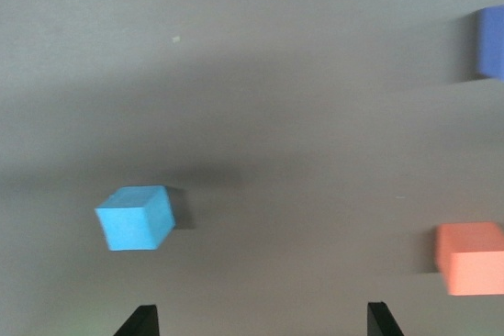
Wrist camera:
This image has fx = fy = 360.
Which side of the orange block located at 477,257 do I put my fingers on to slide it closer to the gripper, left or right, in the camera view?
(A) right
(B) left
A
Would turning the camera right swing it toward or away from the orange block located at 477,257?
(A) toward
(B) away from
A
